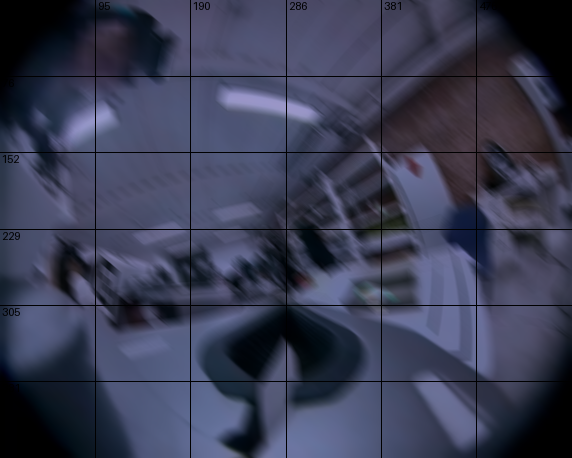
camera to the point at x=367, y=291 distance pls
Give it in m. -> roughly 0.43 m
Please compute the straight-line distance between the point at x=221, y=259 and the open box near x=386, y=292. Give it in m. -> roughly 5.41 m
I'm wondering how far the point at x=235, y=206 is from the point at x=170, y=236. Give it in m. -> roughly 2.71 m
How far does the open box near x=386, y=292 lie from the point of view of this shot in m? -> roughly 0.37 m
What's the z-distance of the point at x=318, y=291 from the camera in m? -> roughly 0.70 m
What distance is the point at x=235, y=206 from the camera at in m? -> roughly 4.07 m
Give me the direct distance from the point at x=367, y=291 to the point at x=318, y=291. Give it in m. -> roughly 0.31 m
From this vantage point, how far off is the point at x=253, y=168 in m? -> roughly 2.71 m
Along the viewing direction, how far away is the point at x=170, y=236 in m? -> roughly 3.94 m
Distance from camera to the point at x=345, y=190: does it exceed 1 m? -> yep
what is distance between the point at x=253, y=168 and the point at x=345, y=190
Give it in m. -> roughly 1.99 m
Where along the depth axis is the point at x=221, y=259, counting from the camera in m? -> roughly 4.89 m
